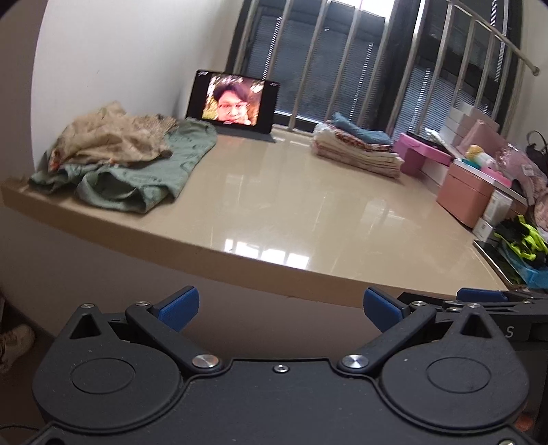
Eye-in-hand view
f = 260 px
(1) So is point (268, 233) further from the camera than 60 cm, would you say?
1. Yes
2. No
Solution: 2
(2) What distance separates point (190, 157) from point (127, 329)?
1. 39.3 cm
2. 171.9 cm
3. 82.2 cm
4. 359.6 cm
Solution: 1
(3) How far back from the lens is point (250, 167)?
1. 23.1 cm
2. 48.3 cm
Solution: 2
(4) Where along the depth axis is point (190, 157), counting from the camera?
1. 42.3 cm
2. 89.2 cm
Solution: 1
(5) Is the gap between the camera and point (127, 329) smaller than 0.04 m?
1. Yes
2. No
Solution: 2
